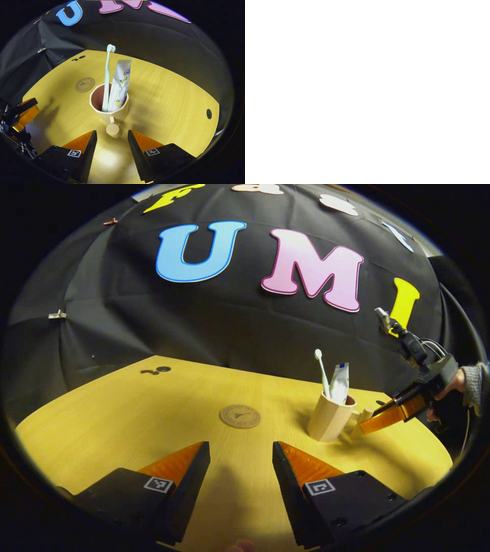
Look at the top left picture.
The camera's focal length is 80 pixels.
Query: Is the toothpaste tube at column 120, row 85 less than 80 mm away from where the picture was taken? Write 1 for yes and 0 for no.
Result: 0
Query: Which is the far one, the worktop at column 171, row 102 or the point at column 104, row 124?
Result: worktop at column 171, row 102
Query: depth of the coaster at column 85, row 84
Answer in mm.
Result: 314
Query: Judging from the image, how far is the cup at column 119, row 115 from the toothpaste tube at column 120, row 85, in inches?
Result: 2.5
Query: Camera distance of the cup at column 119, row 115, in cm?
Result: 14.9
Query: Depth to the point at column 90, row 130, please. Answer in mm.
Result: 189
